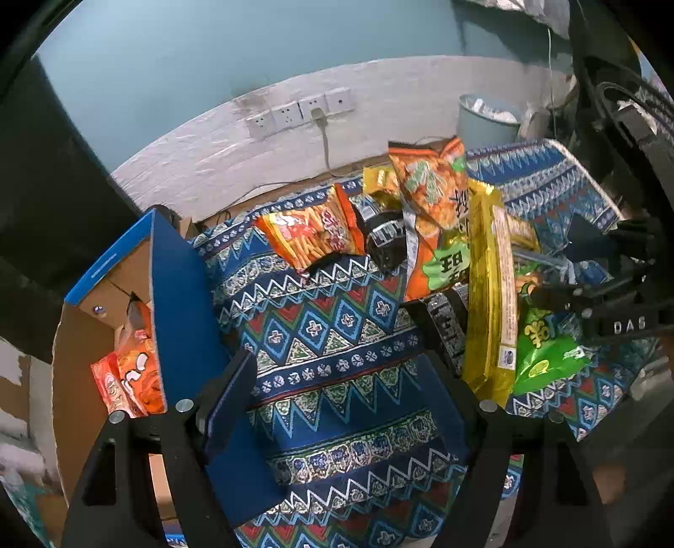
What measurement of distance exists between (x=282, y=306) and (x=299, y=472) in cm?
15.7

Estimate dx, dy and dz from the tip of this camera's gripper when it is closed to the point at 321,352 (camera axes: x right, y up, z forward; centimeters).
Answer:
(-1.3, -2.6, 9.8)

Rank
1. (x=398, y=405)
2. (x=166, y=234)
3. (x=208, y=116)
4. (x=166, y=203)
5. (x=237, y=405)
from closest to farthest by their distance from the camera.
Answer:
(x=237, y=405), (x=398, y=405), (x=166, y=234), (x=208, y=116), (x=166, y=203)

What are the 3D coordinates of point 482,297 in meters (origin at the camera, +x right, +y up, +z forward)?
(0.118, -0.011, 0.184)

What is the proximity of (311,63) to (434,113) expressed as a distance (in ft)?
1.624

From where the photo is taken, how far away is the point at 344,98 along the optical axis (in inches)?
26.11

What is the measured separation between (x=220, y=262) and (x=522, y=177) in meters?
0.464

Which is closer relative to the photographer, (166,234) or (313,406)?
(313,406)

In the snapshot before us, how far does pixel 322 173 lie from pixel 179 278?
789 mm

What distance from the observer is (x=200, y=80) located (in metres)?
0.478

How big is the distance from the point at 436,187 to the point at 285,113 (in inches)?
27.60

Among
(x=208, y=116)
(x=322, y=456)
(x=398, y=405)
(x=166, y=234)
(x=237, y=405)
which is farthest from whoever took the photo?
(x=208, y=116)

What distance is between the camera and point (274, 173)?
835 mm

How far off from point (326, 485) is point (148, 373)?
0.182 m

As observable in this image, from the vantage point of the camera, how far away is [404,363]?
8.71 inches

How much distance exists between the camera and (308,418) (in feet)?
0.637

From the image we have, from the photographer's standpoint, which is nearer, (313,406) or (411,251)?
(313,406)

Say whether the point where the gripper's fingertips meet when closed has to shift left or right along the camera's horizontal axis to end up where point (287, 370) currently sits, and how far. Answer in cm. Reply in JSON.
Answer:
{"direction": "left", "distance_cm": 4.3}

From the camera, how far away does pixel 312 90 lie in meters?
0.619

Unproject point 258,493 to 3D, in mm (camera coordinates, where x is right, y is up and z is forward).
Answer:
(-57, -155, 139)

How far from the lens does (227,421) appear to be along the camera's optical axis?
0.075 metres

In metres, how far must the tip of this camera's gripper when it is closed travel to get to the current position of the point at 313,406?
0.099

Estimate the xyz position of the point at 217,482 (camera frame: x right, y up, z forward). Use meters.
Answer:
(-0.072, -0.121, 0.111)

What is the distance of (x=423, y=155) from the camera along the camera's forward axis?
6.89 inches

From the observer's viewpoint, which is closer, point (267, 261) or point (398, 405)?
point (398, 405)

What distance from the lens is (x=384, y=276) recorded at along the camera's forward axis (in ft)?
0.884

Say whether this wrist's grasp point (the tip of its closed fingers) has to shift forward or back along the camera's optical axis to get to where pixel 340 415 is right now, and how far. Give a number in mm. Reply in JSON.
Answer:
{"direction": "forward", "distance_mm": 66}
